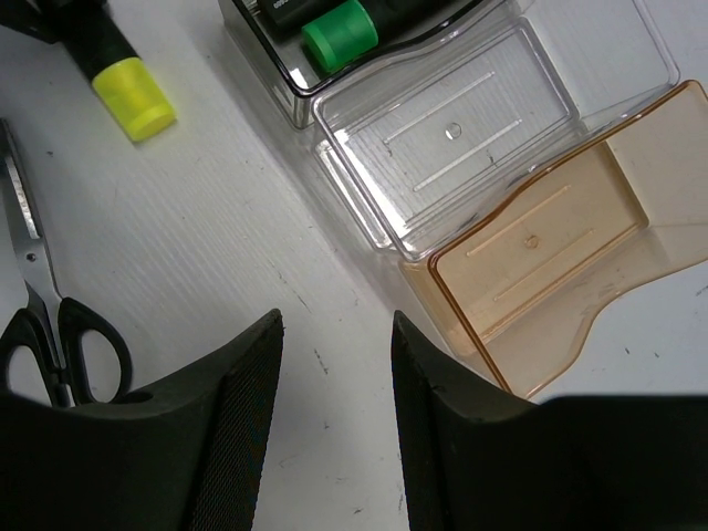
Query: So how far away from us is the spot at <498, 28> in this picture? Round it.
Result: About 25 centimeters.
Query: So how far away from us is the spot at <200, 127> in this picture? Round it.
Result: About 23 centimeters.
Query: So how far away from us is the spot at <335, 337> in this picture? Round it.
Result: About 25 centimeters.
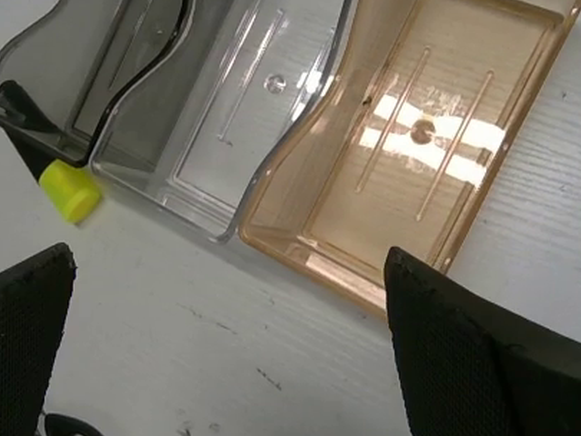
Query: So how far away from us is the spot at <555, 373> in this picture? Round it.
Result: About 7 centimeters.
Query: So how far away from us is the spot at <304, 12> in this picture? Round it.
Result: About 30 centimeters.
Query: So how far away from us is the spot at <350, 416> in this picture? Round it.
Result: About 28 centimeters.
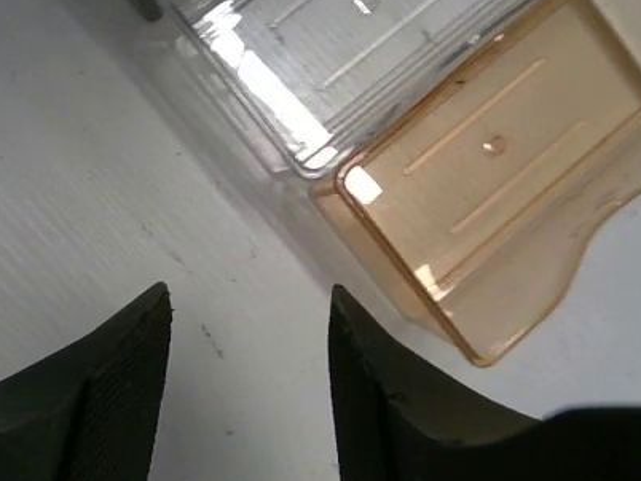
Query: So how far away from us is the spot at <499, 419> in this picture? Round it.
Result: About 8 centimeters.
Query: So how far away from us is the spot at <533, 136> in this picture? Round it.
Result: About 27 centimeters.
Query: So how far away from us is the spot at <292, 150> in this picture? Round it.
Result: About 25 centimeters.
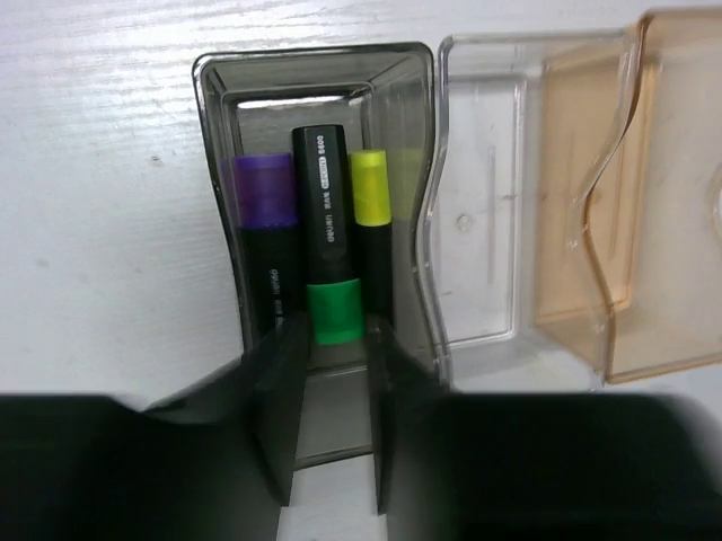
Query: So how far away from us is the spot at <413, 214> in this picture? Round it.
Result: About 19 centimeters.
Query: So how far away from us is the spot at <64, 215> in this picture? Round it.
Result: About 20 centimeters.
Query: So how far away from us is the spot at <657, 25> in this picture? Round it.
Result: About 16 centimeters.
